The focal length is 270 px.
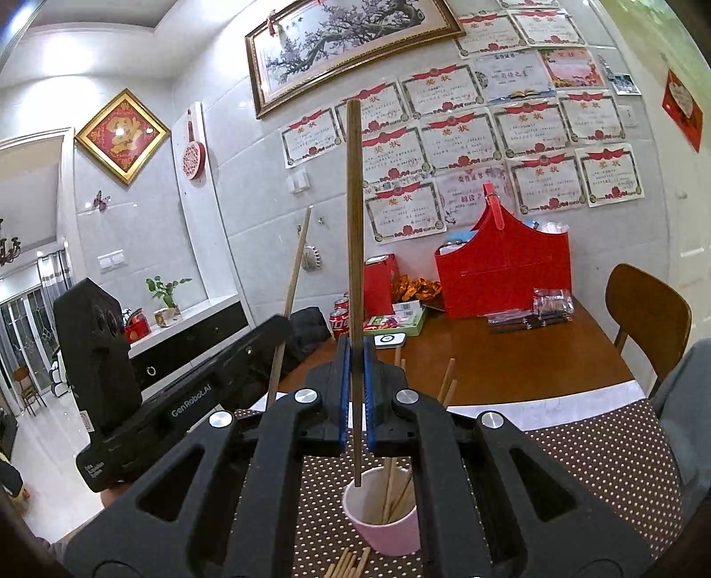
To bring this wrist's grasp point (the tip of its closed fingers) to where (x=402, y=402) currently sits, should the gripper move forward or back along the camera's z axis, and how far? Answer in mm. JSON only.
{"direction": "back", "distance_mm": 54}

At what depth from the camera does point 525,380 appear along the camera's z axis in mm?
418

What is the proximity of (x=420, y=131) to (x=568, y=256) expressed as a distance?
0.63 meters

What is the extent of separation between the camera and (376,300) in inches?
36.72

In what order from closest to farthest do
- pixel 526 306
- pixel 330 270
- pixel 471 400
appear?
1. pixel 471 400
2. pixel 526 306
3. pixel 330 270

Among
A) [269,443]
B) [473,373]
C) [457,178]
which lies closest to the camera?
[269,443]

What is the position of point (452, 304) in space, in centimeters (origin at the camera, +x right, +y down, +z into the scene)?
(28.5, 9.1, 78.7)

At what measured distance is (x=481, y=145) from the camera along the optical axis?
0.77m

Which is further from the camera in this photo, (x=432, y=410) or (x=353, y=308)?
(x=353, y=308)

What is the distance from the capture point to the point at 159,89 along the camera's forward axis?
3.817ft

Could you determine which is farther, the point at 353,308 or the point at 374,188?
the point at 374,188

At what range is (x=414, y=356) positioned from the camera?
0.65 m

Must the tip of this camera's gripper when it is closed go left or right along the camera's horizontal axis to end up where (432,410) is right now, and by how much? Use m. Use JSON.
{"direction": "right", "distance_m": 0.021}

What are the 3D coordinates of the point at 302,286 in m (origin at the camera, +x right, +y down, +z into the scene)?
(-0.250, 0.056, 1.231)

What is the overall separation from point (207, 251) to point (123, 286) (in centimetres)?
55.1

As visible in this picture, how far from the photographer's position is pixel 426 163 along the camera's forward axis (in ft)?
2.86

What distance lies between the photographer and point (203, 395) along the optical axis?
10.1cm

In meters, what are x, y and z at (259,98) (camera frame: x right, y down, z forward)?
(-0.454, -0.813, 1.020)

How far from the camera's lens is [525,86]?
63.2 cm

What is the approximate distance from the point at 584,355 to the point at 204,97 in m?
1.97

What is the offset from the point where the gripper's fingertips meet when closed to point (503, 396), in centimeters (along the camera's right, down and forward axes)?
(26.0, 18.3, 27.8)

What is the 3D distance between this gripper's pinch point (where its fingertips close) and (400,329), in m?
0.67

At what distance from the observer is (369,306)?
945mm

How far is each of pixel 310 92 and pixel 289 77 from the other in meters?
0.15

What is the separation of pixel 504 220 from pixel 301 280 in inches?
34.82

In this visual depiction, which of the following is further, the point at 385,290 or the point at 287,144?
the point at 287,144

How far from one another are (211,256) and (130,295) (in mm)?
543
